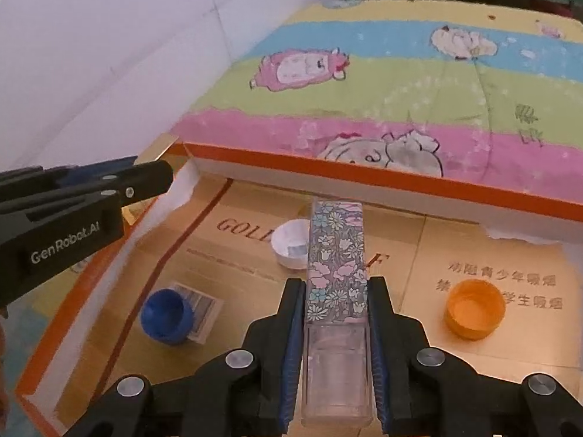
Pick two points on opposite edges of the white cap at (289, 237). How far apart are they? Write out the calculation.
Actual size ~ 2.9 cm
Endpoints: (288, 268), (290, 220)
Apparent size = sqrt((290 - 288)**2 + (268 - 220)**2) = 48 px
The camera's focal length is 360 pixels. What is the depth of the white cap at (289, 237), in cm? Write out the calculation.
Depth = focal length * actual size / apparent size = 360 * 2.9 / 48 = 21.8 cm
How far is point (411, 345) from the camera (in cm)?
8.0
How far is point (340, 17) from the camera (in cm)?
51.3
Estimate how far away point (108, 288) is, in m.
0.203
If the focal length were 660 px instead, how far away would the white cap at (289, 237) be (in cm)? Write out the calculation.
Depth = focal length * actual size / apparent size = 660 * 2.9 / 48 = 39.9 cm
